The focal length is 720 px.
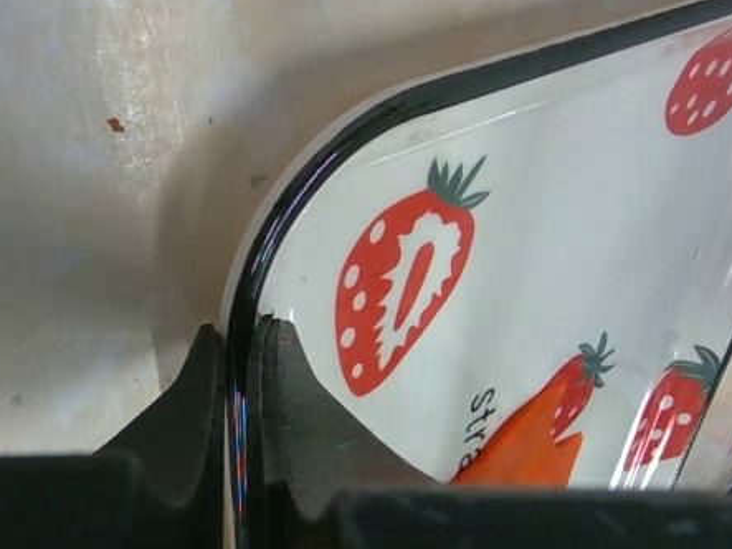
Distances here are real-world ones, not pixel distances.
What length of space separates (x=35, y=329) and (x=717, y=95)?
226 millimetres

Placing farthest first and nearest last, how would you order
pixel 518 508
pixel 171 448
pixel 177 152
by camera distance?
1. pixel 177 152
2. pixel 171 448
3. pixel 518 508

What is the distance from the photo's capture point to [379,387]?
20.2cm

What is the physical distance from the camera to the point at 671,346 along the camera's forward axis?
346mm

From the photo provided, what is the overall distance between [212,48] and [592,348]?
210mm

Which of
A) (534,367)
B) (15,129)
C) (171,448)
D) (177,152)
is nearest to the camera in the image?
(171,448)

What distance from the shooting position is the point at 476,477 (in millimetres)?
275

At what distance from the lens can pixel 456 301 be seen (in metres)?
0.207

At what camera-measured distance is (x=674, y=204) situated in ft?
0.891

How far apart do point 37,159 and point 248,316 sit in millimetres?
51

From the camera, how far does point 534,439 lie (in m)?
0.295

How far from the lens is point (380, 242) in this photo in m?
0.171

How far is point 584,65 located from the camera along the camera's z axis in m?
0.191

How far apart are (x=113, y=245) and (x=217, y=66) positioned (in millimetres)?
38

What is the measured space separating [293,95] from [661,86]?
133mm

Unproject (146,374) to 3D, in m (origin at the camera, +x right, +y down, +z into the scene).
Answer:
(-0.047, 0.021, 0.148)

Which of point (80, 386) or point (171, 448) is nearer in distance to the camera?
point (171, 448)

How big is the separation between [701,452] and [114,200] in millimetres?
465

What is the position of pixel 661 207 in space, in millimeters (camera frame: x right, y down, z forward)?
(101, -24, 266)

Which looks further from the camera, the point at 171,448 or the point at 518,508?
the point at 171,448

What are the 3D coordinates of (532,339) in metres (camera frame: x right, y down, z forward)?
(0.054, 0.022, 0.252)

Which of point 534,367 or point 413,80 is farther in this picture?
point 534,367

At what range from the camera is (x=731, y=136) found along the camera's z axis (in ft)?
0.899
